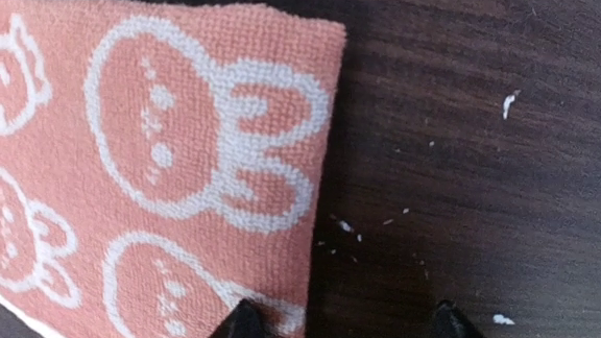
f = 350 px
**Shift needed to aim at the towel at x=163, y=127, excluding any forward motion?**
0.043 m to the left / 0.057 m up

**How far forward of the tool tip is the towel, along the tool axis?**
0.008 m

